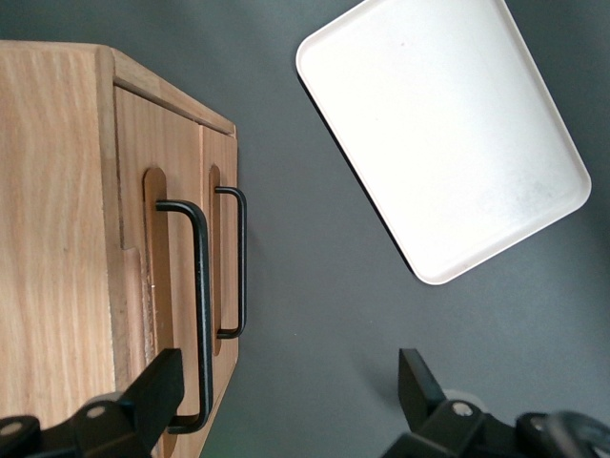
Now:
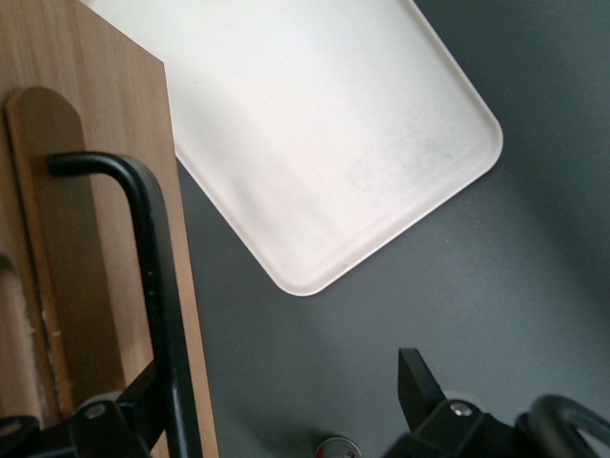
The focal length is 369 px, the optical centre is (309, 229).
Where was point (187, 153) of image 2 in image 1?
[362, 171]
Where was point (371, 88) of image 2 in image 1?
[504, 141]
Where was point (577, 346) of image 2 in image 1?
out of view
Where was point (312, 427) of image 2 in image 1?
hidden
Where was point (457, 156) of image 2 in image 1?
[556, 196]
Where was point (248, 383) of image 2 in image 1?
[377, 347]
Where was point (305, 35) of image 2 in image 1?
[463, 98]
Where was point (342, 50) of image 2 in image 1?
[488, 112]
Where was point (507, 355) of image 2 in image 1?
[568, 340]
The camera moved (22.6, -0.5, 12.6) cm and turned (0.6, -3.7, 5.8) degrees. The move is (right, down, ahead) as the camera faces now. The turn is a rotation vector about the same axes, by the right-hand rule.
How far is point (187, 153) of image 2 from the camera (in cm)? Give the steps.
In image 1: (362, 171)
Lens distortion: small
Without the rotation = (362, 171) rotated by (-0.6, 3.7, -5.8) degrees = (380, 168)
Parallax in x = 380 - 187 = 193 px
Pixels from centre = 380 - 309 = 71 px
Depth = (focal length · move right - pixels from centre · move ahead) / parallax = (369 · 22.6 - 71 · 12.6) / 193 = (8339.4 - 894.6) / 193 = 7444.8 / 193 = 38.6 cm
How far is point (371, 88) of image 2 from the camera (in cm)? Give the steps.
In image 1: (504, 141)
Lens distortion: small
Without the rotation = (504, 141) rotated by (-0.6, 3.7, -5.8) degrees = (525, 121)
Parallax in x = 525 - 371 = 154 px
Pixels from centre = 525 - 309 = 216 px
Depth = (focal length · move right - pixels from centre · move ahead) / parallax = (369 · 22.6 - 216 · 12.6) / 154 = (8339.4 - 2721.6) / 154 = 5617.8 / 154 = 36.5 cm
